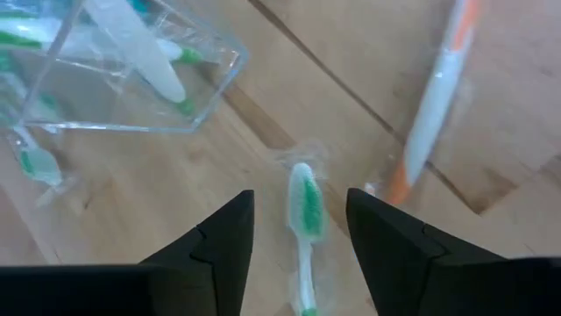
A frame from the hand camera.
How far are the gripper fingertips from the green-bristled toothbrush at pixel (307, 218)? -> 23 millimeters
